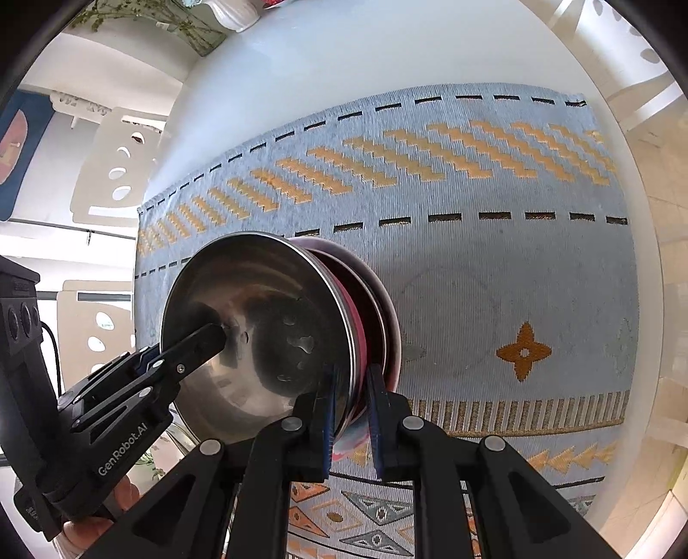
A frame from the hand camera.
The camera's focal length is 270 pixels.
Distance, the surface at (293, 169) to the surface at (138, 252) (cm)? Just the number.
39.5
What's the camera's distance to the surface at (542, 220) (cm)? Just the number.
16.4
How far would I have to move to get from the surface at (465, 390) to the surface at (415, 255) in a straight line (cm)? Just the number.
11.9
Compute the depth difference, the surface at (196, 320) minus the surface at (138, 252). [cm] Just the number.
-26.1
